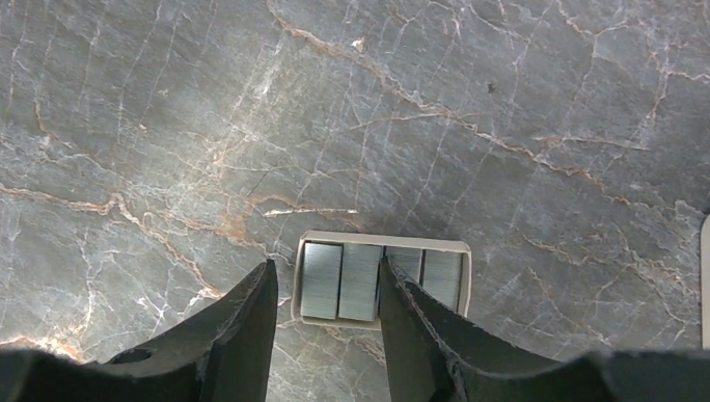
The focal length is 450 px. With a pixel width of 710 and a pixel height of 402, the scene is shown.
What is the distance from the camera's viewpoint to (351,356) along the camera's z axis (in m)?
0.165

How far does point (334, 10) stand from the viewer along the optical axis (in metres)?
0.150

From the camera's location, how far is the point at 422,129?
0.503 feet

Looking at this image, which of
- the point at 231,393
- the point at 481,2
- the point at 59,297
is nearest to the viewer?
the point at 231,393

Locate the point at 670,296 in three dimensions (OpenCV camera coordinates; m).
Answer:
(0.107, 0.033, 0.156)

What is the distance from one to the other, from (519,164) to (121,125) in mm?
140

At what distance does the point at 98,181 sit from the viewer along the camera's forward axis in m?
0.162

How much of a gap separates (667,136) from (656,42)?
3.0 centimetres

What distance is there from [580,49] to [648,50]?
20mm

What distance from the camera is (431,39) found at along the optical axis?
0.149 meters

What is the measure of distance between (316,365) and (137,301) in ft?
0.240

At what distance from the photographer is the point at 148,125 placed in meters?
0.158

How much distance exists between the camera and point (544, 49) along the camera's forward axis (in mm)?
148

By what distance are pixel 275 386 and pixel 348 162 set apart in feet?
0.296

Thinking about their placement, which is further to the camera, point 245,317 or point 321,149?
point 321,149

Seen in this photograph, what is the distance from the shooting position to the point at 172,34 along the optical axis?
153 millimetres

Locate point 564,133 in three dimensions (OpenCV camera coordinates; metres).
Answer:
(0.068, -0.022, 0.151)

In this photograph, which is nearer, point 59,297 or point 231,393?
point 231,393

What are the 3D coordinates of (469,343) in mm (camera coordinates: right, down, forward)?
(21, 26, 81)

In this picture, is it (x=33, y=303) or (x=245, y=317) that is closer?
(x=245, y=317)

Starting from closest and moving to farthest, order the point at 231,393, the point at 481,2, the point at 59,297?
the point at 231,393 → the point at 481,2 → the point at 59,297

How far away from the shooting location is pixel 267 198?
6.27 inches
